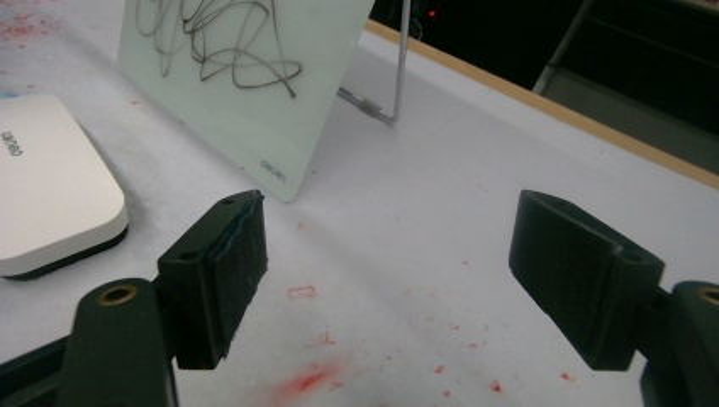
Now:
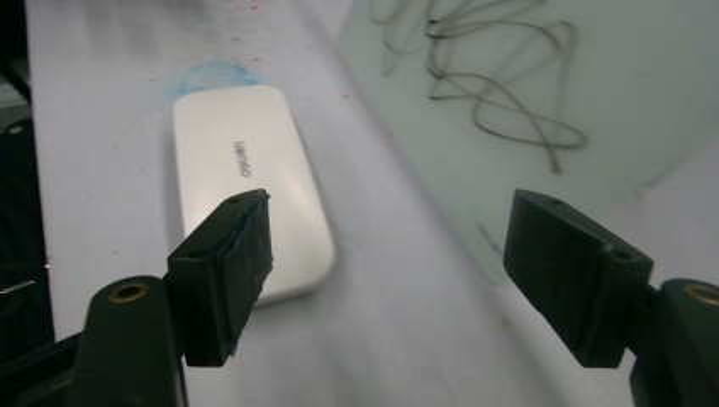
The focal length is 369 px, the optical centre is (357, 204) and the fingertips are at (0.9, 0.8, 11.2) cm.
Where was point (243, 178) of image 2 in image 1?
[14, 158]
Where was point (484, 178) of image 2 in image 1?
[253, 125]
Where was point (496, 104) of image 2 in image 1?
[244, 65]
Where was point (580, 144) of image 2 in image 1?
[300, 70]
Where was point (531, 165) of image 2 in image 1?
[278, 99]
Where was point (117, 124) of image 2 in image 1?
out of view
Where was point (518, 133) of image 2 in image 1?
[263, 80]
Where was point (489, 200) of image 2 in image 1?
[262, 140]
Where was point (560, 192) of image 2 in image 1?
[300, 111]
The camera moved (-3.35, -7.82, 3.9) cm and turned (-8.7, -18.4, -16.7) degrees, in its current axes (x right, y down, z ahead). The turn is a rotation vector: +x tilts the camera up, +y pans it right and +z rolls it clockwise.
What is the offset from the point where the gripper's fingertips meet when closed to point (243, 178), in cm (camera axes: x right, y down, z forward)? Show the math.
In image 1: (14, 158)
Lens distortion: small
With the camera's turn undone = (14, 158) rotated by (8.7, 18.4, 16.7) degrees = (207, 47)
Parallax in y = 47 - 178 = -131 px
Pixels from centre = 47 - 204 = -157 px
Depth = (focal length * move down - pixels from centre * move ahead) / parallax = (369 * (-7.82) - (-157) * 3.9) / (-131) = (-2885.58 - (-612.3)) / (-131) = -2273.28 / (-131) = 17.4 cm
Right of the camera = (x - centre x) * depth / focal length = (243 - 357) * 17.4 / 369 = -5.4 cm
Down from the camera = (y - centre y) * depth / focal length = (178 - 204) * 17.4 / 369 = -1.2 cm
From the fingertips = (right, down, depth) - fingertips = (-5.4, -1.2, 17.4) - (0.9, 0.8, 11.2) = (-6.3, -2.0, 6.2) cm
If I closed now, would that point be between the fingertips? no
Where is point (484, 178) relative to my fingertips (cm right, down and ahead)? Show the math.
In image 1: (253, 125)
Lens distortion: small
With the camera's turn undone = (253, 125) rotated by (8.7, 18.4, 16.7) degrees = (406, 57)
Parallax in y = 57 - 178 = -121 px
Pixels from centre = 57 - 204 = -147 px
Depth = (focal length * move down - pixels from centre * move ahead) / parallax = (369 * (-7.82) - (-147) * 3.9) / (-121) = (-2885.58 - (-573.3)) / (-121) = -2312.28 / (-121) = 19.1 cm
Right of the camera = (x - centre x) * depth / focal length = (484 - 357) * 19.1 / 369 = 6.6 cm
Down from the camera = (y - centre y) * depth / focal length = (178 - 204) * 19.1 / 369 = -1.3 cm
From the fingertips = (right, down, depth) - fingertips = (6.6, -1.3, 19.1) - (0.9, 0.8, 11.2) = (5.7, -2.1, 7.9) cm
If I closed now, would that point be between the fingertips? no
